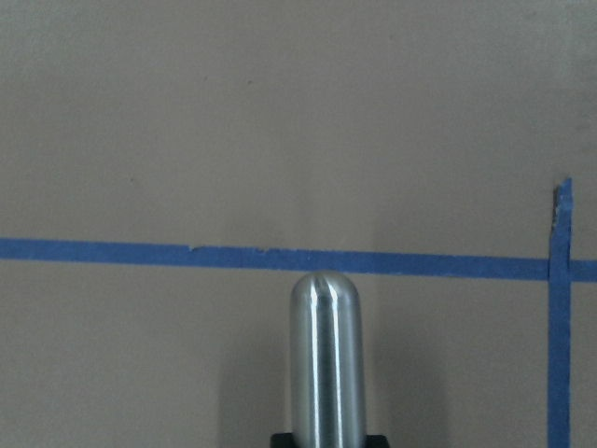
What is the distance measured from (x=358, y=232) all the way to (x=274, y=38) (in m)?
0.100

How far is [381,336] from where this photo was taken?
0.644 ft

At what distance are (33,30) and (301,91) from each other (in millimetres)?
134

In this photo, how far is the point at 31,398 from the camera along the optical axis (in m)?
0.200

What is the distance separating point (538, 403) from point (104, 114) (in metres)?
0.239

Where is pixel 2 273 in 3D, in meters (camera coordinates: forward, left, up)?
(0.204, 0.140, -0.022)

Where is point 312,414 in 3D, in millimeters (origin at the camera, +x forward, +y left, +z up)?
(142, -4, -62)

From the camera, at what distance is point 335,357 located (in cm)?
14.8

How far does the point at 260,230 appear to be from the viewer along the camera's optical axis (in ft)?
0.659

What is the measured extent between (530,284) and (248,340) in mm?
130

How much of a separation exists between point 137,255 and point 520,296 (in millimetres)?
176

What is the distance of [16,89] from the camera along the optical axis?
20.8 centimetres

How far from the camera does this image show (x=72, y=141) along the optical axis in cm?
20.6

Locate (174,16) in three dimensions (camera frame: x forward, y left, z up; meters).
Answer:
(0.207, 0.059, 0.101)

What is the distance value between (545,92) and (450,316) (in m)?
0.112

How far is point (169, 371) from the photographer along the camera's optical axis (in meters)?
0.199

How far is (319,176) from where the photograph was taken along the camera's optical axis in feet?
0.660

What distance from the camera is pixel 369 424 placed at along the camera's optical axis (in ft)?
0.638
